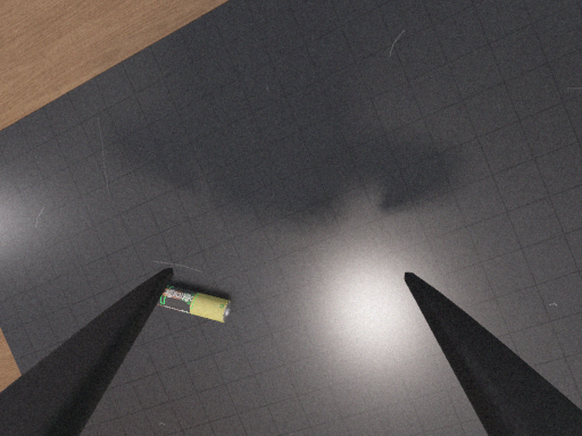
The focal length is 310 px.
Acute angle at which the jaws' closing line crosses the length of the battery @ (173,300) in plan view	10°
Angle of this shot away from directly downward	11°
